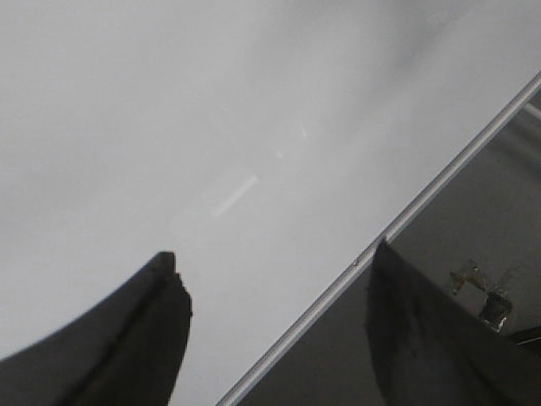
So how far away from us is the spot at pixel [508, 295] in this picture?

109.6 cm.

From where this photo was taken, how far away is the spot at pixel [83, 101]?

29.2 cm.

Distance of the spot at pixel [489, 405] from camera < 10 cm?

Yes.

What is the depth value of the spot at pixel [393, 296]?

10.5 cm.

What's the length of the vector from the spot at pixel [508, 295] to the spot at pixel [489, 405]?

115.0 cm.

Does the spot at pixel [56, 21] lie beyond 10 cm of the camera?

Yes.

